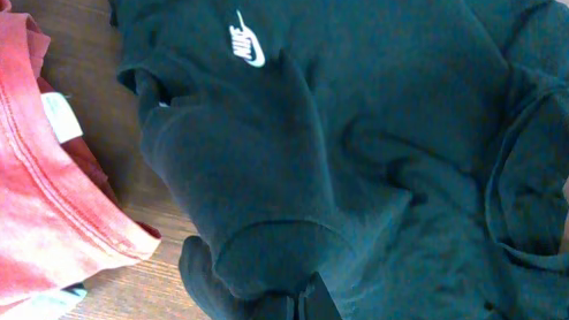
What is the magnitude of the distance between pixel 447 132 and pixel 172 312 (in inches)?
10.70

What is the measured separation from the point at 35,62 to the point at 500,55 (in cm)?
37.0

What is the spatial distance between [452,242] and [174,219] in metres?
0.227

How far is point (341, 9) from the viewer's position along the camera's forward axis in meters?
0.330

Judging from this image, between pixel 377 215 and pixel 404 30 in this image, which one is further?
pixel 404 30

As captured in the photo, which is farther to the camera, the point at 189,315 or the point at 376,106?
the point at 376,106

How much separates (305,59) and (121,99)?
152 millimetres

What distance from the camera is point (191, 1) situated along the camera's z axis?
0.993 feet

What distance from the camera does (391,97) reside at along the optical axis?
1.083 ft

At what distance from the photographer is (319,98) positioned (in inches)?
12.53

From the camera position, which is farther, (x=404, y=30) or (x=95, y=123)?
(x=404, y=30)

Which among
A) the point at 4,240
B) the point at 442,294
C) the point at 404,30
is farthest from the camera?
the point at 404,30

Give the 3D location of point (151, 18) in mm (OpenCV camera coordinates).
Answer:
(-103, -110, 293)

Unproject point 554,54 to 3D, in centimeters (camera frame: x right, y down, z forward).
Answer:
(25.6, -10.0, 33.9)

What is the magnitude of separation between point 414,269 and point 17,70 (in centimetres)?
30.5

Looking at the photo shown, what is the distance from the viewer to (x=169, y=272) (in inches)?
11.17

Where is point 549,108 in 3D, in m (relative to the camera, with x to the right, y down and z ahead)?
(0.234, -0.045, 0.317)

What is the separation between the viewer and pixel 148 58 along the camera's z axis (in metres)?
0.284

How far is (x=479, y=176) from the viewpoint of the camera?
0.323 meters

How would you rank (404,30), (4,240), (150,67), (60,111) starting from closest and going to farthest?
1. (4,240)
2. (60,111)
3. (150,67)
4. (404,30)

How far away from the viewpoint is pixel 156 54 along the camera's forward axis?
11.18 inches

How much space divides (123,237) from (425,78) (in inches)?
10.90

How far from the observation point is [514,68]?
0.335 meters
